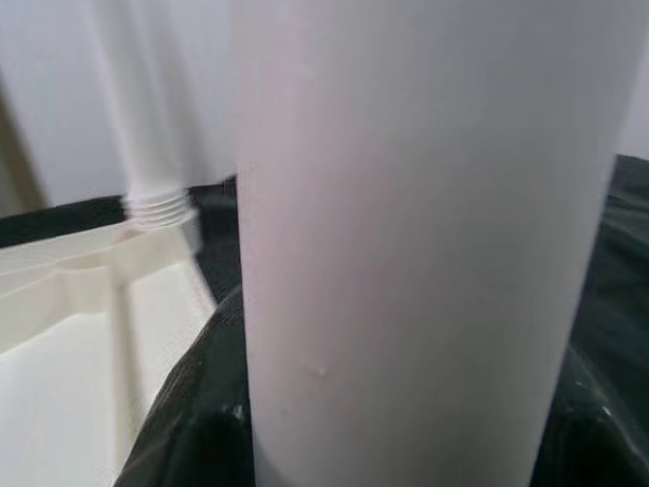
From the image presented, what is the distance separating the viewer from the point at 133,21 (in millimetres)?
387

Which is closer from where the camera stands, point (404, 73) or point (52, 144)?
point (404, 73)

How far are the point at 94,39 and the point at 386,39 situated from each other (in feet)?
1.381

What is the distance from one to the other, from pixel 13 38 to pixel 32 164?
0.114 metres

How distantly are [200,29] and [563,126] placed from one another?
42.2 cm

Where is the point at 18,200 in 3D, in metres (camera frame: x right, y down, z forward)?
(-0.311, -0.044, 0.433)

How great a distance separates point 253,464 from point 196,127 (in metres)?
0.410

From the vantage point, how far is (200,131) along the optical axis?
42.7 cm

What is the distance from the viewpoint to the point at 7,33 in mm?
387

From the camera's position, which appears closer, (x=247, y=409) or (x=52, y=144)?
(x=247, y=409)

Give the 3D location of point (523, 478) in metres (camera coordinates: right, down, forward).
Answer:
(0.028, 0.033, 0.060)

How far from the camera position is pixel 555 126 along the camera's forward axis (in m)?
0.048

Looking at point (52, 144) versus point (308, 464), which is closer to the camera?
point (308, 464)

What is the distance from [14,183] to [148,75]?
7.01 inches

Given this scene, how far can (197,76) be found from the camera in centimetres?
41.1

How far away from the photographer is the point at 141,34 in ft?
1.287

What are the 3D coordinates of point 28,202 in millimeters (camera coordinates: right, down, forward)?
(-303, -42, 434)

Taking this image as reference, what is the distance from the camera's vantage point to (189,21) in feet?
1.294

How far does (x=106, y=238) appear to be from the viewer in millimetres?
362

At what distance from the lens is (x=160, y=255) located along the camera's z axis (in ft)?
1.191

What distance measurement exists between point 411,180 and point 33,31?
1.555 ft
